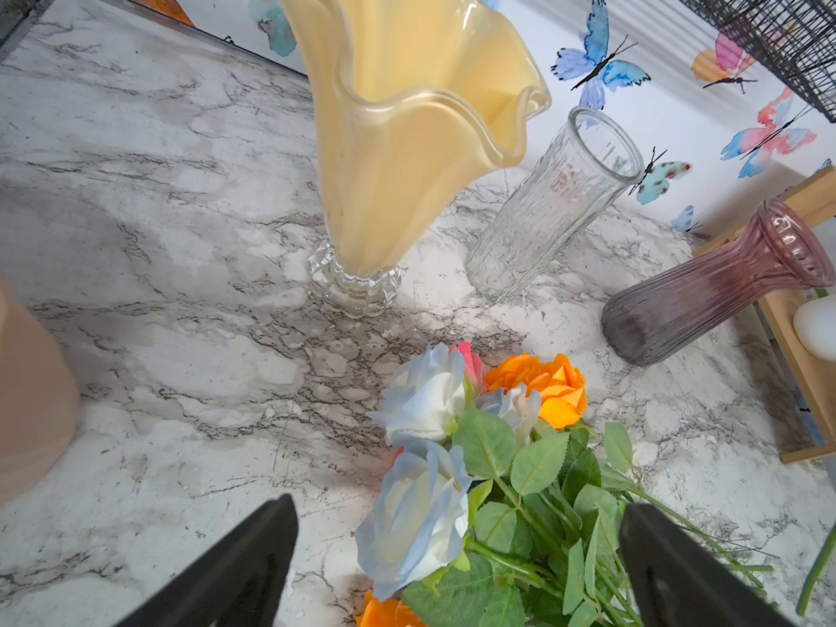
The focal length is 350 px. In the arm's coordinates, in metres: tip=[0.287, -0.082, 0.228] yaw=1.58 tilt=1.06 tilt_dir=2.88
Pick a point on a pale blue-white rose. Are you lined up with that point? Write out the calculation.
Pale blue-white rose: at (408, 538)
Where the gripper would land, going straight down: (360, 529)
Offset right in the image: about 0.018 m
Offset up in the image: about -0.004 m
Image right, in the arm's axes = (cos(yaw), sin(yaw)) = (cos(1.58), sin(1.58)) = (-0.009, 1.000)
Image up, in the arm's axes = (-sin(yaw), cos(yaw)) = (-1.000, -0.009)
Move = offset right * image right + offset up * image up = 0.018 * (-0.009, 1.000) + (-0.004) * (-1.000, -0.009) = (0.004, 0.018) m
Target = tip + move = (0.287, -0.082) + (0.004, 0.018) = (0.291, -0.064) m
Length of the move = sqrt(0.004^2 + 0.018^2) = 0.018 m
Lined up (within 0.02 m)? 0.018 < 0.02, so yes
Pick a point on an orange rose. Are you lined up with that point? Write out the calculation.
Orange rose: at (555, 380)
Where the gripper would land, going straight down: (360, 529)
Offset right in the image: about 0.145 m
Offset up in the image: about 0.102 m
Image right, in the arm's axes = (cos(yaw), sin(yaw)) = (cos(1.58), sin(1.58)) = (-0.009, 1.000)
Image up, in the arm's axes = (-sin(yaw), cos(yaw)) = (-1.000, -0.009)
Move = offset right * image right + offset up * image up = 0.145 * (-0.009, 1.000) + 0.102 * (-1.000, -0.009) = (-0.103, 0.144) m
Target = tip + move = (0.287, -0.082) + (-0.103, 0.144) = (0.184, 0.062) m
Length of the move = sqrt((-0.103)^2 + 0.144^2) = 0.177 m
Lined up (within 0.02 m)? 0.177 >= 0.02, so no
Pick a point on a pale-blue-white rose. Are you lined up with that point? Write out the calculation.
Pale-blue-white rose: at (506, 403)
Where the gripper would land, going straight down: (360, 529)
Offset right in the image: about 0.087 m
Offset up in the image: about 0.072 m
Image right, in the arm's axes = (cos(yaw), sin(yaw)) = (cos(1.58), sin(1.58)) = (-0.009, 1.000)
Image up, in the arm's axes = (-sin(yaw), cos(yaw)) = (-1.000, -0.009)
Move = offset right * image right + offset up * image up = 0.087 * (-0.009, 1.000) + 0.072 * (-1.000, -0.009) = (-0.073, 0.086) m
Target = tip + move = (0.287, -0.082) + (-0.073, 0.086) = (0.214, 0.004) m
Length of the move = sqrt((-0.073)^2 + 0.086^2) = 0.113 m
Lined up (within 0.02 m)? 0.113 >= 0.02, so no
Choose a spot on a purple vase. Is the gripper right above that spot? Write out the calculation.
Purple vase: at (663, 312)
Where the gripper would land, going straight down: (360, 529)
Offset right in the image: about 0.321 m
Offset up in the image: about 0.209 m
Image right, in the arm's axes = (cos(yaw), sin(yaw)) = (cos(1.58), sin(1.58)) = (-0.009, 1.000)
Image up, in the arm's axes = (-sin(yaw), cos(yaw)) = (-1.000, -0.009)
Move = offset right * image right + offset up * image up = 0.321 * (-0.009, 1.000) + 0.209 * (-1.000, -0.009) = (-0.212, 0.319) m
Target = tip + move = (0.287, -0.082) + (-0.212, 0.319) = (0.075, 0.237) m
Length of the move = sqrt((-0.212)^2 + 0.319^2) = 0.383 m
Lined up (within 0.02 m)? 0.383 >= 0.02, so no
